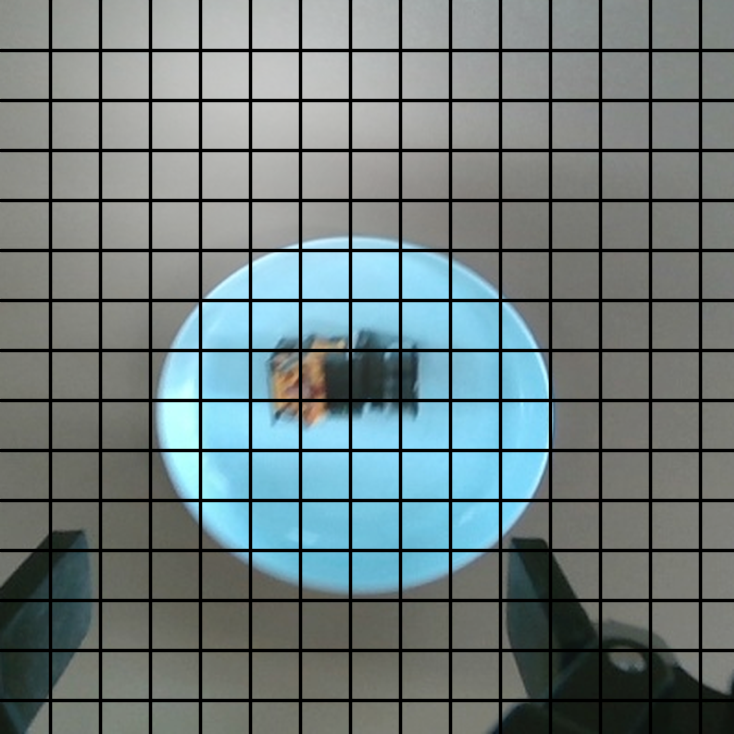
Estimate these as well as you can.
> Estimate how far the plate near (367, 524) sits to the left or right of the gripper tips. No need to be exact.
2 cm to the right
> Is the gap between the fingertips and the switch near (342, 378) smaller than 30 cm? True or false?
true
